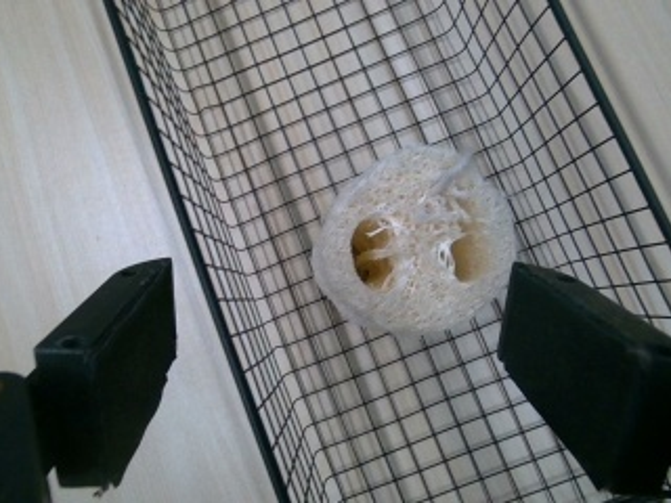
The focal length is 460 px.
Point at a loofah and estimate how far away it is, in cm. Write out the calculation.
Position in the image: (416, 252)
Opposite edges: (337, 307), (496, 187)
Size in pixels = √((496 - 337)² + (307 - 187)²) = 199 px
Actual size ≈ 6.4 cm
Depth = focal length · actual size / size in pixels = 460 · 6.4 / 199 = 14.8 cm
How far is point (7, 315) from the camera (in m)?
0.246
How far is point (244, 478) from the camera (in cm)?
22.4
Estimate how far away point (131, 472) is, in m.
0.230
